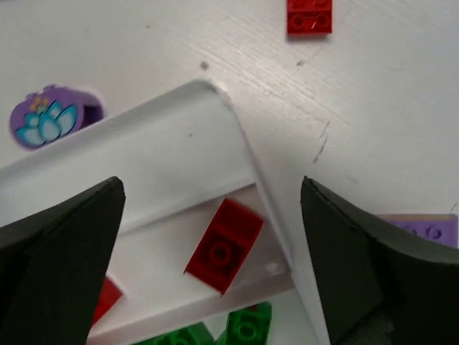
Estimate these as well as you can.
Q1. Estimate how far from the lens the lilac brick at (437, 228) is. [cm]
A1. It's about 23.1cm away.

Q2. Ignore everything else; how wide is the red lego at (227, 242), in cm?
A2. It's about 3.2cm across.

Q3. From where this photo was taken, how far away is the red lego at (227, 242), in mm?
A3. The camera is 229mm from the red lego at (227, 242).

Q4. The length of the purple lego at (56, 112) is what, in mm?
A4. Somewhere around 66mm.

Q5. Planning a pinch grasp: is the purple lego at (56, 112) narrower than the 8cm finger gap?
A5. yes

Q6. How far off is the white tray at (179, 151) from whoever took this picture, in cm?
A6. It's 27.0cm away.

